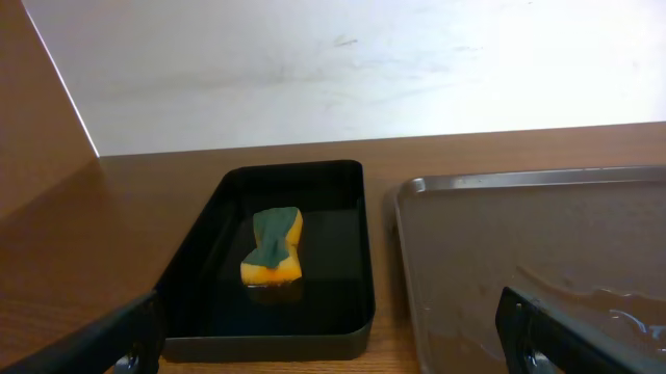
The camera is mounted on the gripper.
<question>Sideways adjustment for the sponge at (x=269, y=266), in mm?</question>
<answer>left 62 mm</answer>
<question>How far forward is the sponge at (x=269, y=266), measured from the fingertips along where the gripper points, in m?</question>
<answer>0.184 m</answer>
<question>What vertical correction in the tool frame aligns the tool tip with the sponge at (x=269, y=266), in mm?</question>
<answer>down 136 mm</answer>
